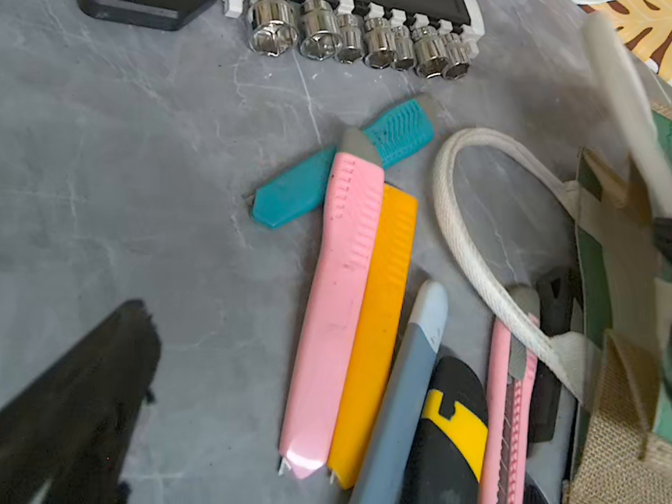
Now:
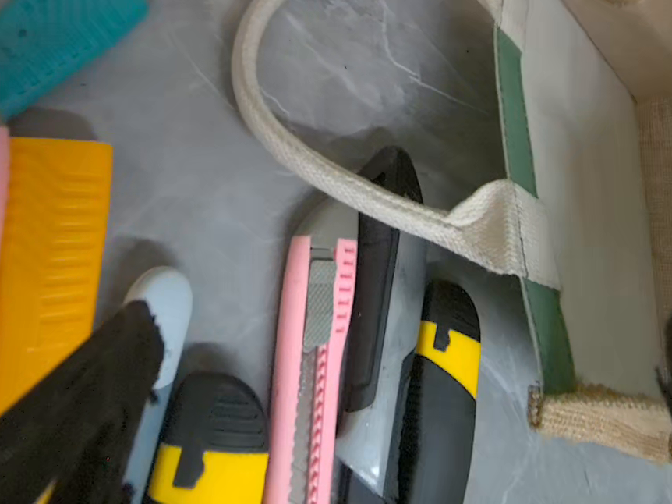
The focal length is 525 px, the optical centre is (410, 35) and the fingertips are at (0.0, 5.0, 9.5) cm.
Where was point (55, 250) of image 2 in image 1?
[394, 246]
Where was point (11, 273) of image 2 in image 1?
[378, 248]
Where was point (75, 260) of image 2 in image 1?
[400, 255]
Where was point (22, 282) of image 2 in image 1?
[381, 256]
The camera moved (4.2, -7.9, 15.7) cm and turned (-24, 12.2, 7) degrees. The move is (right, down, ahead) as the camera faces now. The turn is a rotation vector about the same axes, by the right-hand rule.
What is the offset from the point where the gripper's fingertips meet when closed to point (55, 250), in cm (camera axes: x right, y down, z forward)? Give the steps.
Match in image 1: (394, 246)
Lens distortion: small
Corrected for the turn = (394, 246) rotated by (24, -12.2, -7) degrees = (295, 25)
Parallax in x = 295 - 55 = 240 px
Pixels from centre = 295 - 410 = -115 px
Depth = (focal length * move right - pixels from centre * move ahead) / parallax = (525 * 4.2 - (-115) * 15.7) / 240 = (2205 - (-1805.5)) / 240 = 4010.5 / 240 = 16.7 cm
Right of the camera ~ -11.3 cm
Down from the camera ~ 6.4 cm
From the fingertips = (right, down, depth) - fingertips = (-11.3, 6.4, 16.7) - (0.0, 5.0, 9.5) = (-11.3, 1.4, 7.2) cm
Would closing now pinch that exact spot? no
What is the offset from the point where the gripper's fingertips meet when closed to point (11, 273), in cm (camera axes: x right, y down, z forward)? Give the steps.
Match in image 1: (378, 248)
Lens distortion: small
Corrected for the turn = (378, 248) rotated by (24, -12.2, -7) degrees = (280, 29)
Parallax in x = 280 - 11 = 269 px
Pixels from centre = 280 - 410 = -130 px
Depth = (focal length * move right - pixels from centre * move ahead) / parallax = (525 * 4.2 - (-130) * 15.7) / 269 = (2205 - (-2041)) / 269 = 4246 / 269 = 15.8 cm
Right of the camera ~ -12.0 cm
Down from the camera ~ 6.7 cm
From the fingertips = (right, down, depth) - fingertips = (-12.0, 6.7, 15.8) - (0.0, 5.0, 9.5) = (-12.0, 1.7, 6.3) cm
Would closing now pinch that exact spot? no
